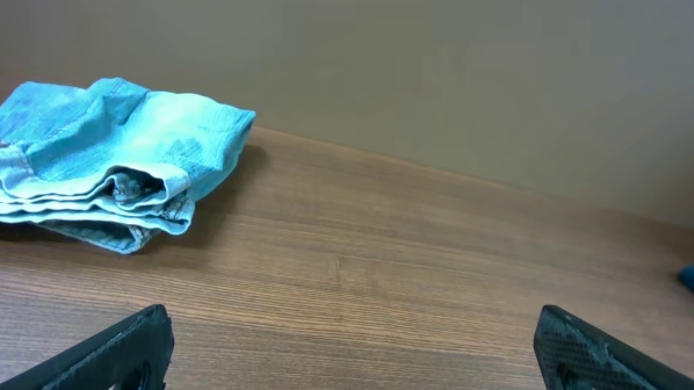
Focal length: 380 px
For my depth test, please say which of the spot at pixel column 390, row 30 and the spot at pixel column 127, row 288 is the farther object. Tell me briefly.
The spot at pixel column 390, row 30 is further away.

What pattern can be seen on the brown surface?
Wood grain lines

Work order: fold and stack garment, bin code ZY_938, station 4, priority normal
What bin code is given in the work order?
ZY_938

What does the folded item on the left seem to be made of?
Denim-like fabric

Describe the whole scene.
A folded light blue piece of clothing or cloth lies on the left of a brown wooden surface, with a plain greyish-beige wall behind it. Two dark gripper fingers reach in from the bottom corners, and a small part of a dark blue object shows at the right edge. The rest of the surface is empty.

